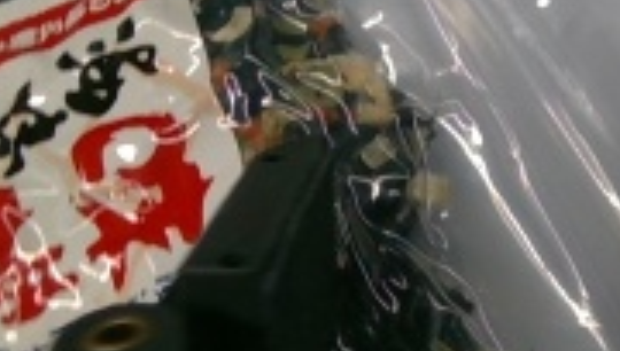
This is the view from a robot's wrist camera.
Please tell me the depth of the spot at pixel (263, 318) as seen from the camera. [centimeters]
6.8cm
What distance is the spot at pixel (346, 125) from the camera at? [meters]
0.099m
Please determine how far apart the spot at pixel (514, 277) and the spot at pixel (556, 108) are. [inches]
0.9in
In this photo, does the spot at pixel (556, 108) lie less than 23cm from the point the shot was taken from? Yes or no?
yes
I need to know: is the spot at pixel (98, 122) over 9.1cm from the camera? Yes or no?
yes
